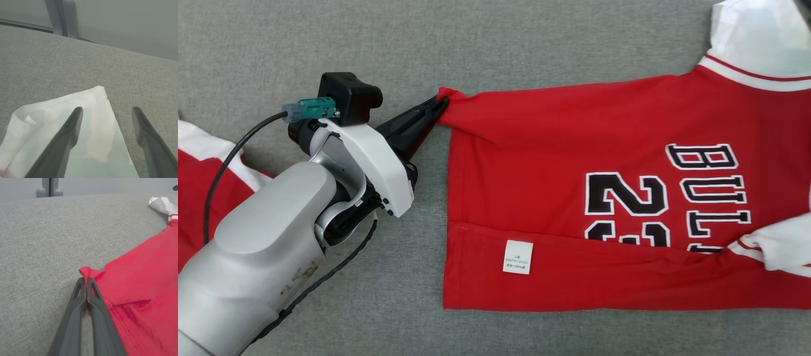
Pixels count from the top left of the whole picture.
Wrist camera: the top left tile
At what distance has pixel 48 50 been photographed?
184mm

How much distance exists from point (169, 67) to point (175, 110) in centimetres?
7.1

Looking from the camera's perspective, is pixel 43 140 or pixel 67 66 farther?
pixel 67 66

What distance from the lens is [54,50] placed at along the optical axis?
18.4cm

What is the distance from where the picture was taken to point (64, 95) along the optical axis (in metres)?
0.155

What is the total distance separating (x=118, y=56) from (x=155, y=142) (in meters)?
0.147

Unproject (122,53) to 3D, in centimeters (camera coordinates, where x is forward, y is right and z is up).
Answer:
(19.2, 5.2, 5.6)

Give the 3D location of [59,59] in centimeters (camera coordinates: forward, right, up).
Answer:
(17.8, -4.0, 4.0)

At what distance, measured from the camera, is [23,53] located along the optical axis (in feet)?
0.587

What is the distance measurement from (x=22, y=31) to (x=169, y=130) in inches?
9.89

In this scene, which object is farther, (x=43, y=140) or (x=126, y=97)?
(x=126, y=97)

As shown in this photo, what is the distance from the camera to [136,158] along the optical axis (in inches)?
5.05

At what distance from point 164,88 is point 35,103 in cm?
17.4

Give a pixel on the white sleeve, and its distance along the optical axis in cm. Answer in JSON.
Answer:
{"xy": [50, 118], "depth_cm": 13.6}

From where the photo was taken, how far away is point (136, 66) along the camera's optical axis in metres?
0.182

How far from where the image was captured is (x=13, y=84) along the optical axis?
0.159 metres

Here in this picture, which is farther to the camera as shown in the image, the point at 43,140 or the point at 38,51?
the point at 38,51

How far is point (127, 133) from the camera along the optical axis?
5.48 inches
